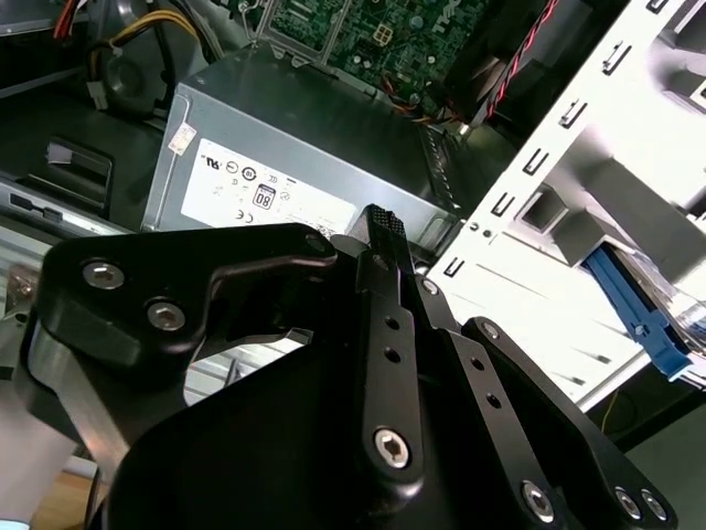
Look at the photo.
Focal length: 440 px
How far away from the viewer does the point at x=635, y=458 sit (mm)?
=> 1838 mm
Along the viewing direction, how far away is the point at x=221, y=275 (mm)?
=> 87 mm
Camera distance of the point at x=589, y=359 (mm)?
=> 476 mm
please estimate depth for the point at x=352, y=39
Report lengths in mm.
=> 292 mm
